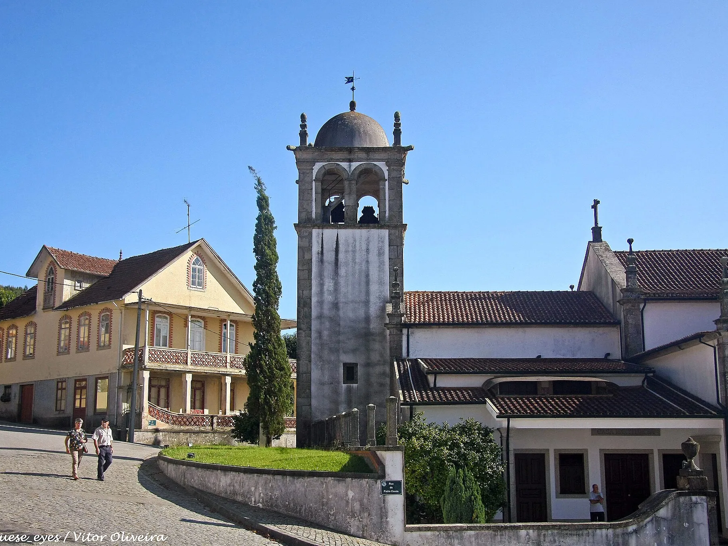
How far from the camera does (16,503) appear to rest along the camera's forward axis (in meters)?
16.1

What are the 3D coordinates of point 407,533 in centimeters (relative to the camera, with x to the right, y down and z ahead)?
(88, 526, 1654)

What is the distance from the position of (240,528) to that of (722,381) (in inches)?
515

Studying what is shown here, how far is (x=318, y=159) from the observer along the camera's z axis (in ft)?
101

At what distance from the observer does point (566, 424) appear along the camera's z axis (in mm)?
21650

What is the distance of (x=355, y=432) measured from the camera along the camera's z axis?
21.2 meters

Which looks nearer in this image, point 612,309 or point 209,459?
point 209,459

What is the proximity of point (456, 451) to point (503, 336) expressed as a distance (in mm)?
7836

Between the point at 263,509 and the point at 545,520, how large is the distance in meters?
9.11

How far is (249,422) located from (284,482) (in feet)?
45.0

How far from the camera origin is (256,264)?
32.2 m

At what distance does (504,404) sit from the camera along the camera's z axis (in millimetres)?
22357

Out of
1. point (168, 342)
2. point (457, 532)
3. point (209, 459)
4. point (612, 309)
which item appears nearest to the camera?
point (457, 532)

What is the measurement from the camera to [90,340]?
1485 inches

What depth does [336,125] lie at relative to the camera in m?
31.5

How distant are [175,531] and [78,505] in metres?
2.69

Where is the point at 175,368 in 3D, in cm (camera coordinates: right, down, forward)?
(-833, 423, 3613)

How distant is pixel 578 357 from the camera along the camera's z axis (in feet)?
90.4

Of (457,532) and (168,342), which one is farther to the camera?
(168,342)

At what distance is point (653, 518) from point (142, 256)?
30.6 m

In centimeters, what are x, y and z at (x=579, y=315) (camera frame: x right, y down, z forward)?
(737, 147, 2802)

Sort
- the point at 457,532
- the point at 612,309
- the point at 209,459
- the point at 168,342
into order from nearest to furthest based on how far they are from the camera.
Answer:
the point at 457,532, the point at 209,459, the point at 612,309, the point at 168,342

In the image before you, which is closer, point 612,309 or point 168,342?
point 612,309
